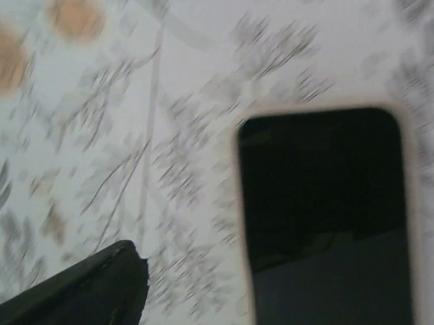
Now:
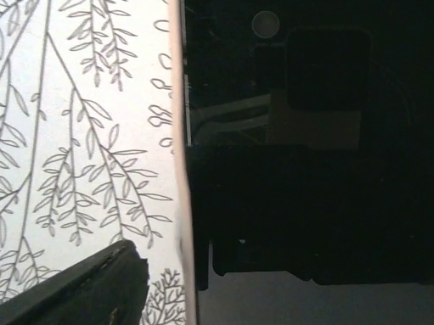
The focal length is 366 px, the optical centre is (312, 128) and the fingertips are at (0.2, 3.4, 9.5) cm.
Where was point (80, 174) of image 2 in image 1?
[171, 265]
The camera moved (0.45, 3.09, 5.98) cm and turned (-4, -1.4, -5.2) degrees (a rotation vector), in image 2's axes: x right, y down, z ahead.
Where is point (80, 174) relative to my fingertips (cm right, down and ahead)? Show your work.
Same point in image 1: (171, 265)
Lens distortion: small
With the camera's turn undone = (171, 265) rotated by (4, 1.4, 5.2) degrees = (174, 223)
Shift in x = 174 − 80 = 94 px
Pixels from centre = 174 − 312 = -138 px
Depth = (focal length × move right − pixels from centre × move ahead) ÷ shift = (366 × 0.45 − (-138) × 5.98) ÷ 94 = (164.7 − (-825.24)) ÷ 94 = 989.94 ÷ 94 = 10.5 cm
Right of the camera = (x − centre x) × depth ÷ focal length = (80 − 312) × 10.5 ÷ 366 = -6.7 cm
Down from the camera = (y − centre y) × depth ÷ focal length = (174 − 128) × 10.5 ÷ 366 = 1.3 cm
From the fingertips = (right, down, depth) − fingertips = (-6.7, 1.3, 10.5) − (0.2, 3.4, 9.5) = (-6.9, -2.1, 1.0) cm
Is that point where the fingertips would close? no
